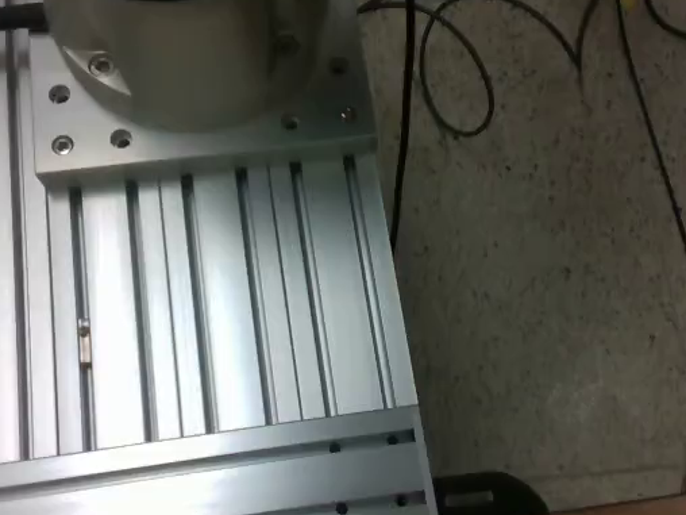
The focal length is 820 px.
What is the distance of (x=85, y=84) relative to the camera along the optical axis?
430 millimetres

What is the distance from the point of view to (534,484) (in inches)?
45.62

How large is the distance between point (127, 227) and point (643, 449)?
96.6cm

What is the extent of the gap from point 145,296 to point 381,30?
1.047 meters

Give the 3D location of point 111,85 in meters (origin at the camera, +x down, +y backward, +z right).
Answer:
(-0.085, -0.413, -0.115)

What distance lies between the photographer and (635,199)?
1307 mm

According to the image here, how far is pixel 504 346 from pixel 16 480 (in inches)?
36.14

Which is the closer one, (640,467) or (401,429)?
(401,429)

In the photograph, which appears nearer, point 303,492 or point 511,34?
point 303,492

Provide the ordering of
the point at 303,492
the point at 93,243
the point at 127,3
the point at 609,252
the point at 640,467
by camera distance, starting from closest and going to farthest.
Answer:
the point at 127,3, the point at 303,492, the point at 93,243, the point at 640,467, the point at 609,252

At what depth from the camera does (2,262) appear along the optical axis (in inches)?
16.95

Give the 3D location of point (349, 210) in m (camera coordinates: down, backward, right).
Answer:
(-0.026, -0.447, 0.003)

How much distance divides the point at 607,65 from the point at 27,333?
118.5 cm

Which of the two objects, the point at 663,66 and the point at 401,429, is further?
the point at 663,66

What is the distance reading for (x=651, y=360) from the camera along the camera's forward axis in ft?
4.023

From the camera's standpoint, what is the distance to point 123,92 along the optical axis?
16.24 inches

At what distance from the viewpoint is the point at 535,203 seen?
1296mm

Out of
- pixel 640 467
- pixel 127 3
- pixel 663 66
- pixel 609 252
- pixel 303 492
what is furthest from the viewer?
pixel 663 66

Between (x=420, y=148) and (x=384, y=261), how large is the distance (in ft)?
2.973

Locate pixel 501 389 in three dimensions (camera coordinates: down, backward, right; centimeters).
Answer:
(19.2, -120.0, 23.0)

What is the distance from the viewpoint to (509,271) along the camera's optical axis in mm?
1258

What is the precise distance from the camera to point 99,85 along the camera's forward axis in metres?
0.418

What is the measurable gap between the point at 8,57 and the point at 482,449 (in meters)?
0.889
